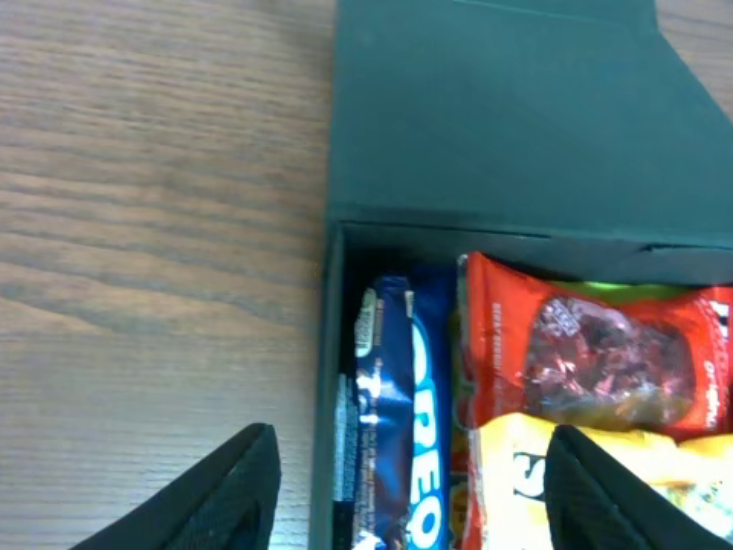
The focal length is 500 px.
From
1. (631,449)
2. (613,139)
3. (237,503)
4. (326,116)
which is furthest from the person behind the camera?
(326,116)

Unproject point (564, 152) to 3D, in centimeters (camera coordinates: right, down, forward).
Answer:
(8.8, -5.5, 21.3)

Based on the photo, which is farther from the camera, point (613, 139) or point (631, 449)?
point (613, 139)

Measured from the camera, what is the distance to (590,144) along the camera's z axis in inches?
8.62

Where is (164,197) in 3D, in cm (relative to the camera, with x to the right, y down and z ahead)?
(-9.5, -3.6, 24.3)

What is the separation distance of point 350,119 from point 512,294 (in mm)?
100

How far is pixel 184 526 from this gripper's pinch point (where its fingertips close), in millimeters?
45

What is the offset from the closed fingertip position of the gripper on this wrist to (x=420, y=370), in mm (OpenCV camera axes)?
(13, 2, 92)

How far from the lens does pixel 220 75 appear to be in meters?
0.26

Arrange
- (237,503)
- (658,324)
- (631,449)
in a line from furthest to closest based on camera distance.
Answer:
1. (658,324)
2. (631,449)
3. (237,503)

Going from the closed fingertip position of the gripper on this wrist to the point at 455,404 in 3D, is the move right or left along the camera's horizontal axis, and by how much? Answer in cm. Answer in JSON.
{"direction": "right", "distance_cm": 2.7}

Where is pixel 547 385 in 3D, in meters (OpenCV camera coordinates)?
(0.067, 0.041, 0.177)

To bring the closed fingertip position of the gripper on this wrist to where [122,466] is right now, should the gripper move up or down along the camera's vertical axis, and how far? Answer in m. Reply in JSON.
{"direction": "down", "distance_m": 0.047}

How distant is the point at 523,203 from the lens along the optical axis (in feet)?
0.61

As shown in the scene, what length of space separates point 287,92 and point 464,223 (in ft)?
0.45

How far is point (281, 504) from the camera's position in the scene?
0.22 metres

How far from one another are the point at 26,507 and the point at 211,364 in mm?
88

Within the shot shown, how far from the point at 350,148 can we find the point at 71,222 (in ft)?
0.45

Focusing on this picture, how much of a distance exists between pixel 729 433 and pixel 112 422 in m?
0.26

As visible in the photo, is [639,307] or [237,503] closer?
[237,503]

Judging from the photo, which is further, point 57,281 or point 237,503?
point 57,281

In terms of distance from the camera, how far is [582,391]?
0.18 meters

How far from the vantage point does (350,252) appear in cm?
19.0

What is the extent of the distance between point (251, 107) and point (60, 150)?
0.09 meters

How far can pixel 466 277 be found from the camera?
0.19m

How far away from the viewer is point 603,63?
27.5 centimetres

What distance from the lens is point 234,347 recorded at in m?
0.23
